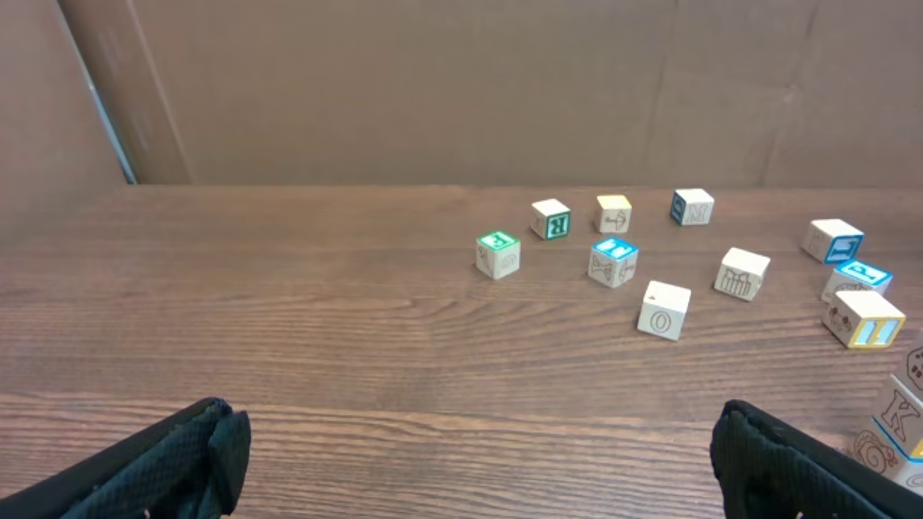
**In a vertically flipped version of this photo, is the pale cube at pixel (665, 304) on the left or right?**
Right

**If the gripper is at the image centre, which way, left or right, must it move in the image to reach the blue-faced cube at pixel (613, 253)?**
Right

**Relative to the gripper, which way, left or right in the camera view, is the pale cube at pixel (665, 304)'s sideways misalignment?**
Right

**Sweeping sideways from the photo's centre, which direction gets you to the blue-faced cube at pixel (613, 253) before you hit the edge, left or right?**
Right

